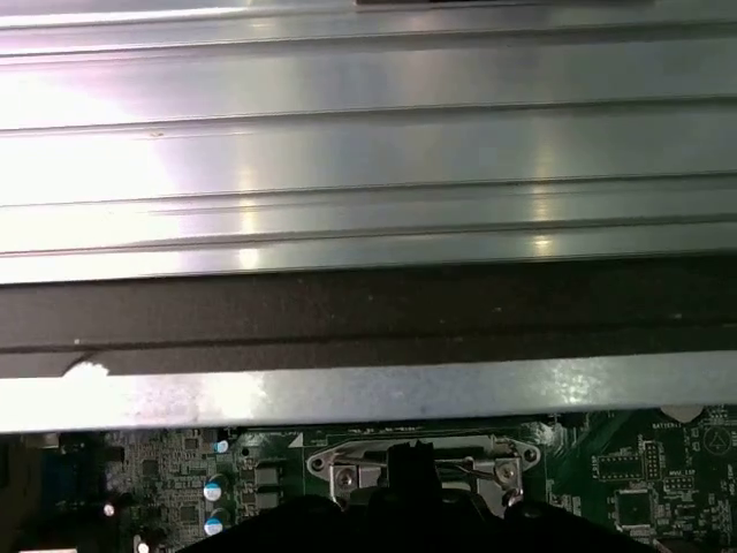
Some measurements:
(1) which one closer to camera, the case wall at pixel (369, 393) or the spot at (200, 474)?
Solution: Looks like the case wall at pixel (369, 393).
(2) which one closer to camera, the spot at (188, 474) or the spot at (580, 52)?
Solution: Looks like the spot at (188, 474).
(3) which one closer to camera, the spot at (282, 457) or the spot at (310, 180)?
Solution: Looks like the spot at (282, 457).
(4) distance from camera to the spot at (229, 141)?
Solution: I'd say 23.6 centimeters.
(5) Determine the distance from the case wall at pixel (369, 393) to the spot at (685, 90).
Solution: roughly 26.2 centimeters
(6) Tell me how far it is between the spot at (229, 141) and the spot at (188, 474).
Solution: Estimated: 16.3 centimeters.
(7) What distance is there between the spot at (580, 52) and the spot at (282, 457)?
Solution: Best guess: 24.9 centimeters.
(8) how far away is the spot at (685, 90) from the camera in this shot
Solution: Roughly 22.9 centimeters.
